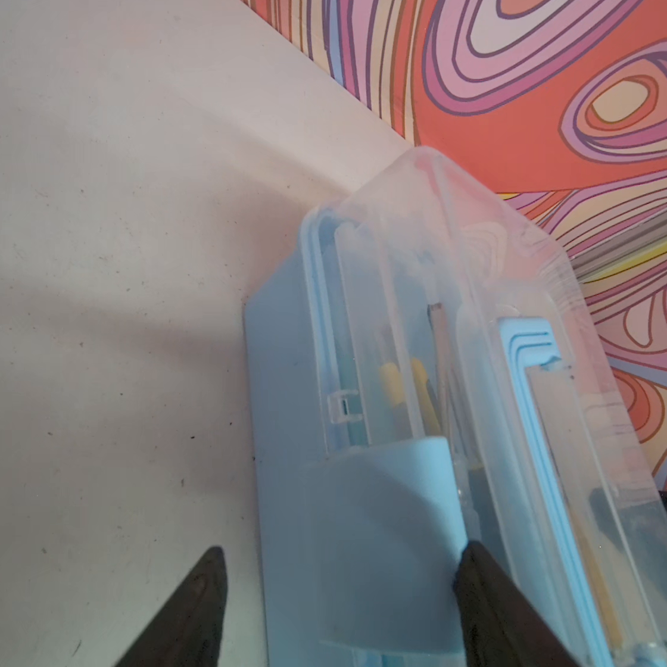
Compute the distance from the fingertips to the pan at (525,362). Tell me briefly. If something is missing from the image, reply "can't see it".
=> can't see it
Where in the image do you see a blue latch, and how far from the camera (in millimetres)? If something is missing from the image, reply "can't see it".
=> (377,536), 105 millimeters
